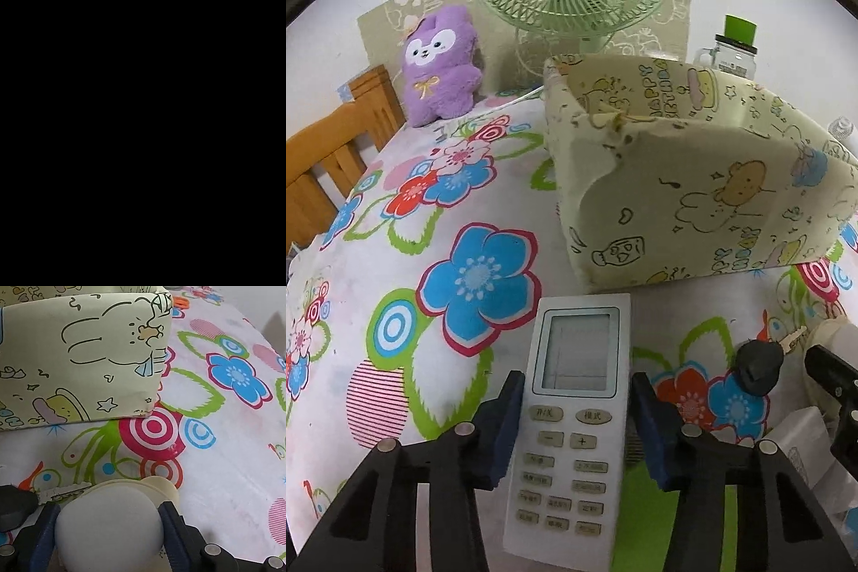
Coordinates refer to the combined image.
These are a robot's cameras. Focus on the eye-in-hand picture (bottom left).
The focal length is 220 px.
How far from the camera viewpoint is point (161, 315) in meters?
0.102

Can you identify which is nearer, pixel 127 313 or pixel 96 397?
pixel 127 313

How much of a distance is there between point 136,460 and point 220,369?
14.8cm

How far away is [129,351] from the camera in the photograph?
115 millimetres

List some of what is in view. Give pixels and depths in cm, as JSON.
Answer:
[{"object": "open bin", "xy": [24, 365], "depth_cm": 10.3}, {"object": "black key", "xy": [7, 508], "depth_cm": 11.5}, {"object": "cream disc", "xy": [157, 488], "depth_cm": 13.3}, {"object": "white dome", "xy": [108, 537], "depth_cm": 9.4}]

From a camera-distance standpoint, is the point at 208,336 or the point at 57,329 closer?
the point at 57,329

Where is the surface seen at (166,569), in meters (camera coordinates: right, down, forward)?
(0.016, 0.077, 0.106)

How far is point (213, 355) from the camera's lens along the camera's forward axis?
0.801ft

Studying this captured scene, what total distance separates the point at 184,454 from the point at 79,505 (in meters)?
0.087

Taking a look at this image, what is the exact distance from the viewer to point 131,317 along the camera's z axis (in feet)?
0.324

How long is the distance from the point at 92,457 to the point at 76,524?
2.37 inches

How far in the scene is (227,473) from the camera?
0.157m

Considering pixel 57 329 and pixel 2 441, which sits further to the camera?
pixel 2 441

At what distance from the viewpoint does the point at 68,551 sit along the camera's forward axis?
0.090m

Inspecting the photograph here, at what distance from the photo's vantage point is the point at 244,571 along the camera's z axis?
65 mm

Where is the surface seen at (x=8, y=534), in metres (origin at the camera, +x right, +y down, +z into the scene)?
(-0.082, 0.065, 0.109)

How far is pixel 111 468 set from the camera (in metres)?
0.146

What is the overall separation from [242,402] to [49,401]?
0.570ft
